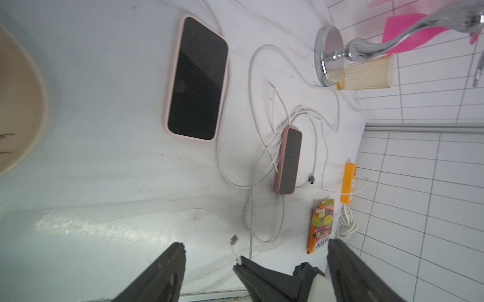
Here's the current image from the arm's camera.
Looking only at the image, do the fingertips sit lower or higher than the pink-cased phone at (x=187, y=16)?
lower
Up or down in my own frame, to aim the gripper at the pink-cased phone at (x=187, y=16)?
up
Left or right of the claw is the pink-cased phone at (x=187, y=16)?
left
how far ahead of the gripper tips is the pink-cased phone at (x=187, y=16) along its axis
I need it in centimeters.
20.3 centimeters
